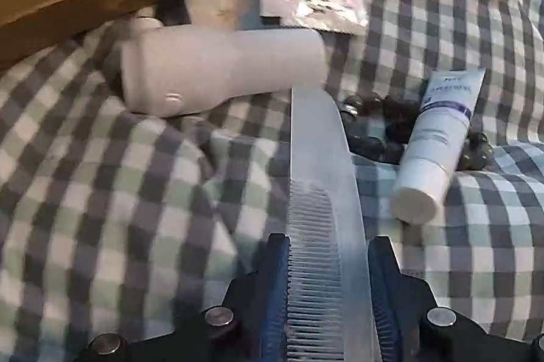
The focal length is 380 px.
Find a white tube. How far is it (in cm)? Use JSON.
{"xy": [435, 140], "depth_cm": 15.3}
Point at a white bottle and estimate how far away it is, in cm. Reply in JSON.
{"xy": [219, 67], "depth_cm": 15.4}
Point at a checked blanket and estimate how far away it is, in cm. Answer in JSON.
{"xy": [37, 198], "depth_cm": 10.4}
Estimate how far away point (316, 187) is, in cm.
14.0
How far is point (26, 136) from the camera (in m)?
0.112
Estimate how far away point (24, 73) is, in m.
0.118
